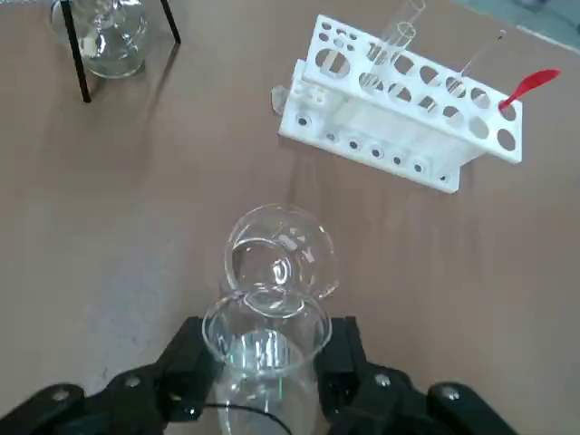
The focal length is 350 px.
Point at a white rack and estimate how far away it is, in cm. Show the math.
Pixel: (373, 122)
Endpoints: (294, 72), (521, 153)
Span in pixels = √((521 - 294)² + (153 - 72)²) = 241 px
Actual span ≈ 24.7 cm
Distance = focal length · actual span / span in pixels = 350 · 24.7 / 241 = 35.9 cm
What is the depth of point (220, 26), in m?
0.392
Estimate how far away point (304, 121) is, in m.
0.381
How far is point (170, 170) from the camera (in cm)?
33.4
